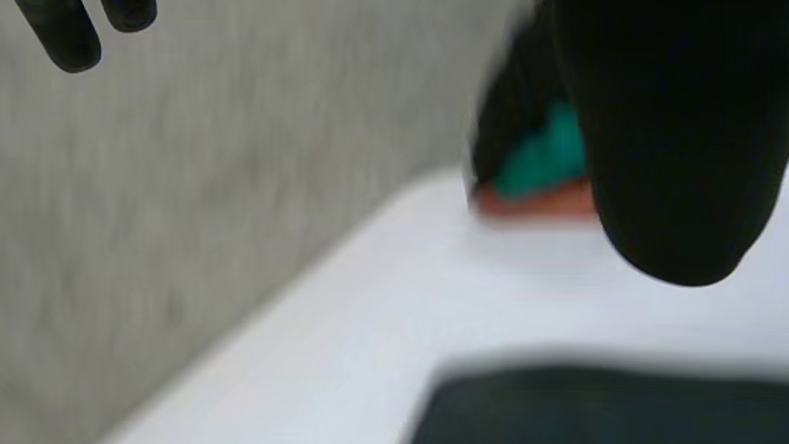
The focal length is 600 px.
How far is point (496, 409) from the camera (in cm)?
37.7
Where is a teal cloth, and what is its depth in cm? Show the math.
Position in the image: (548, 161)
Edge pixels: (524, 141), (570, 181)
Size in the image = √((570 - 524)² + (181 - 141)²) = 61 px
Physical size ≈ 5.4 cm
Distance from the camera = focal length · physical size / size in the image = 600 · 5.4 / 61 = 53.1 cm
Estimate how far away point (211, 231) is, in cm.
72.0
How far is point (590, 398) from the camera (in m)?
0.347
